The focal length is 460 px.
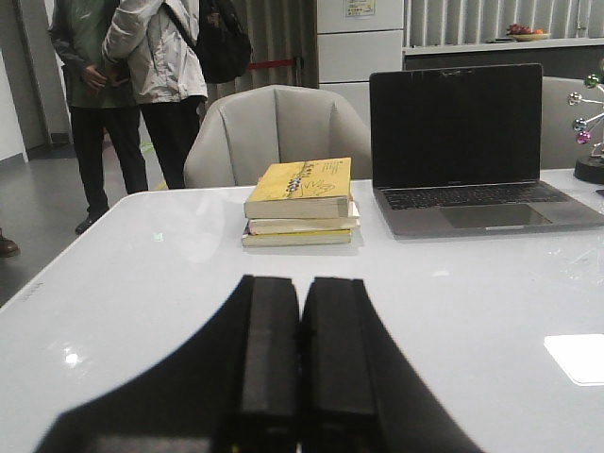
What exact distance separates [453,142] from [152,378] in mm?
828

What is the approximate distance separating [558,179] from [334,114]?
53.8 centimetres

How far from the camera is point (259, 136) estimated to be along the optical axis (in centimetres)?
121.5

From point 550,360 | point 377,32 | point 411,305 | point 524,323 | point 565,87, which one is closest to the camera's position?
point 550,360

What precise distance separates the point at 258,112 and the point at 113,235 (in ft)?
1.928

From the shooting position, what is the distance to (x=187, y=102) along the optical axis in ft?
6.738

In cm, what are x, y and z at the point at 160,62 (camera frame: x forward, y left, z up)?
(196.3, 59.9, 60.2)

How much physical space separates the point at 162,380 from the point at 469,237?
62.8cm

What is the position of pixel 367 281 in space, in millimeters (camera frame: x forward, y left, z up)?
(545, -76, -90)

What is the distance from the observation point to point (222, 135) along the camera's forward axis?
3.819 feet

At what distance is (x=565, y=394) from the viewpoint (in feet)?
1.184

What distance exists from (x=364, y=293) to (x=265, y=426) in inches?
1.81

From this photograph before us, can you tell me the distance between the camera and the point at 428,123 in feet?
2.712

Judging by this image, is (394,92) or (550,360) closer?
(550,360)

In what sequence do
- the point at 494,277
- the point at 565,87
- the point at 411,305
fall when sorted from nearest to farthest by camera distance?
the point at 411,305 → the point at 494,277 → the point at 565,87

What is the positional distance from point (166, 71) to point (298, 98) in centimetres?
98.5

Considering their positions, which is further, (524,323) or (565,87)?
(565,87)

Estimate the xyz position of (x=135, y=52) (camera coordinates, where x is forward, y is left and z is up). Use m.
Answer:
(1.972, 0.709, 0.648)

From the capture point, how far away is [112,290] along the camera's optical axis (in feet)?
1.856

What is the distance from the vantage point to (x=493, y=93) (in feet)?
2.679

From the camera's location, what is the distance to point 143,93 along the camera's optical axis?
2.017 metres

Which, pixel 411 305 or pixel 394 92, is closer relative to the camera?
pixel 411 305

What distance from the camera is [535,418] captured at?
0.341 m
